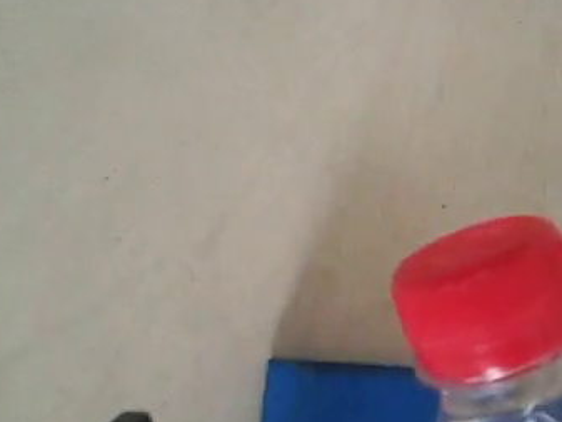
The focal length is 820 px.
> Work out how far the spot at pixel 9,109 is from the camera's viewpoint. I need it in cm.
16.3 cm
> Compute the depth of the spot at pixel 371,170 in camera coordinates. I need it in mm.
195 mm
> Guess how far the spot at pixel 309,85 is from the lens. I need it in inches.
7.4 in
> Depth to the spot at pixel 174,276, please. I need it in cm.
17.3 cm
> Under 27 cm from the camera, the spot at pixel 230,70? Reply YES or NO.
YES
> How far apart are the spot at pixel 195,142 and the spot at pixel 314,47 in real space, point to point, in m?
0.037 m
